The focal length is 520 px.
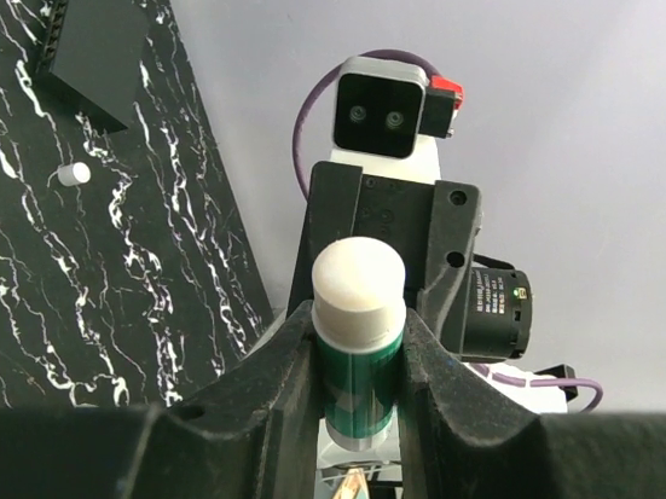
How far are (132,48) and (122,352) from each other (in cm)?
34.1

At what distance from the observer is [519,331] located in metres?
0.299

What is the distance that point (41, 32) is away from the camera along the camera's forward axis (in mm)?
527

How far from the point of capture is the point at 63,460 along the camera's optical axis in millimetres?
33

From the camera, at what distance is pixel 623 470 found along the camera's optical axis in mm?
30

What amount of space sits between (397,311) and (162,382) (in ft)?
1.874

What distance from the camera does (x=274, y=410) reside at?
7.9 cm

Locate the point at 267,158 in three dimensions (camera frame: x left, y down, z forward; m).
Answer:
(0.099, -0.140, 0.813)

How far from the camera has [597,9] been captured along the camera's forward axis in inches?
23.57

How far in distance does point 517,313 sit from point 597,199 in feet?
1.526

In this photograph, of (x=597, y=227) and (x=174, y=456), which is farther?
(x=597, y=227)

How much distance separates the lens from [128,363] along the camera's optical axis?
0.570 metres

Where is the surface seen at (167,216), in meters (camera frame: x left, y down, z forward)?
(0.205, -0.041, 0.664)

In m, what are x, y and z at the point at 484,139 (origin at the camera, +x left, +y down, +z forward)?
(-0.208, -0.151, 0.703)

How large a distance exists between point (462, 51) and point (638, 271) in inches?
15.36

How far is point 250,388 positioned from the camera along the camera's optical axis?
3.38 inches

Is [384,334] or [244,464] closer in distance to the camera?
[244,464]

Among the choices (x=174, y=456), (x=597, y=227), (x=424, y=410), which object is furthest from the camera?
(x=597, y=227)

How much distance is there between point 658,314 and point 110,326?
0.717 metres

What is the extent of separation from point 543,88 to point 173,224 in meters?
0.503

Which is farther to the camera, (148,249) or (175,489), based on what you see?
(148,249)

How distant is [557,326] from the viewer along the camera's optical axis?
0.771 meters

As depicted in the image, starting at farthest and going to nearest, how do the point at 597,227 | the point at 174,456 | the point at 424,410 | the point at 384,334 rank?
1. the point at 597,227
2. the point at 384,334
3. the point at 424,410
4. the point at 174,456
